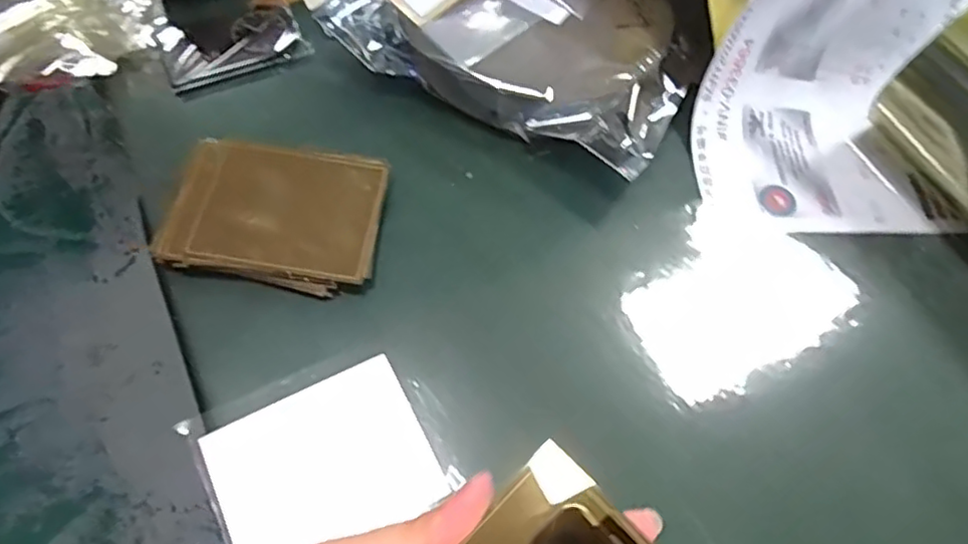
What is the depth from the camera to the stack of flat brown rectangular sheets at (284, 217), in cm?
36.7
